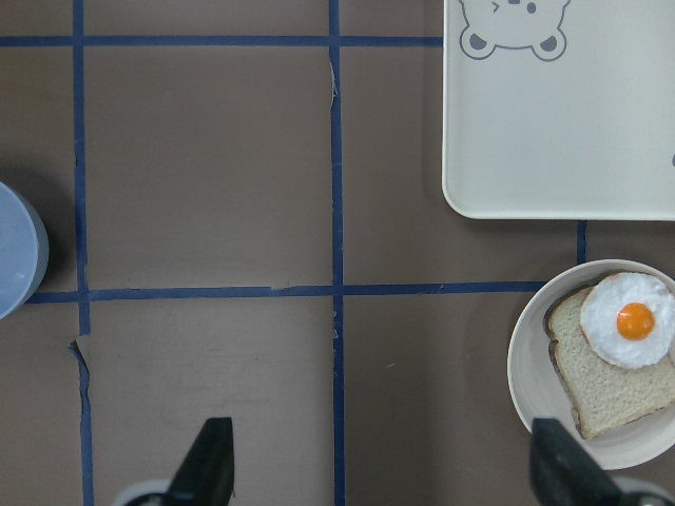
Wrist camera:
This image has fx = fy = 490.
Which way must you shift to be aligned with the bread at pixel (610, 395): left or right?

right

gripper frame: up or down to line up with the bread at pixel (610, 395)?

down

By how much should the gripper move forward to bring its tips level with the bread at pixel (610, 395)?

approximately 11.7 inches

